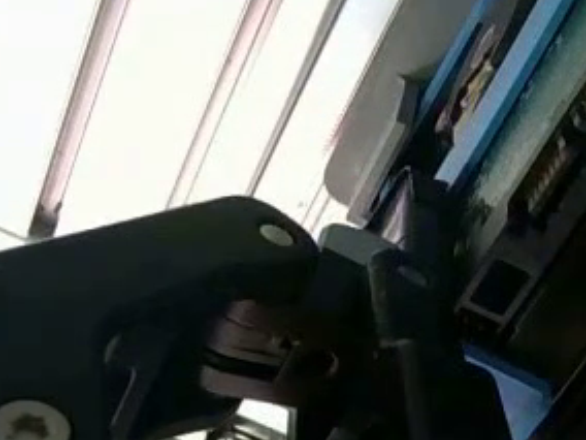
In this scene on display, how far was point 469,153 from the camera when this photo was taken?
0.145m

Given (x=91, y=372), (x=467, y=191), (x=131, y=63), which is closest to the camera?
(x=91, y=372)

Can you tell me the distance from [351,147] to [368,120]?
0.011 meters

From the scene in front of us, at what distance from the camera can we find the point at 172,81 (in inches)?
10.83

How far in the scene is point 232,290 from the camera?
0.330 feet

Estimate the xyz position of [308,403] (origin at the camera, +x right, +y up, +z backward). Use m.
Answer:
(0.002, -0.025, -0.109)

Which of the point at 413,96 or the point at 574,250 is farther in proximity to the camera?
the point at 413,96

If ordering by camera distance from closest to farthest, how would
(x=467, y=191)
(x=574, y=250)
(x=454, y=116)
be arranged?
(x=574, y=250)
(x=467, y=191)
(x=454, y=116)

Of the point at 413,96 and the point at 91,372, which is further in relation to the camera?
the point at 413,96

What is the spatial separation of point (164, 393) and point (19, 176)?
0.710 ft

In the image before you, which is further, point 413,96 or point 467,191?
point 413,96

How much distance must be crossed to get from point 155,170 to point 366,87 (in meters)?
0.079

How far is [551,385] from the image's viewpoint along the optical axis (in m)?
0.113

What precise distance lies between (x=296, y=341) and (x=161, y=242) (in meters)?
0.022

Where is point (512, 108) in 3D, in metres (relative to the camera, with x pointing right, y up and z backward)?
(0.038, 0.019, -0.139)

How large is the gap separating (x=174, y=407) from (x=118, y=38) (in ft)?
0.631

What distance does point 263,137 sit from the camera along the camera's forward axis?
0.910 feet

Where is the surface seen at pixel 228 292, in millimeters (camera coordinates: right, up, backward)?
(-8, -9, -100)

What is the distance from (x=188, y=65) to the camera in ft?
0.891

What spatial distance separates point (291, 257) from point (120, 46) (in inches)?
7.21

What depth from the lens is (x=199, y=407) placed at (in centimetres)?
10.3

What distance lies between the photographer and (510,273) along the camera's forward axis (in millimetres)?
109

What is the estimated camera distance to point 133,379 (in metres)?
0.096
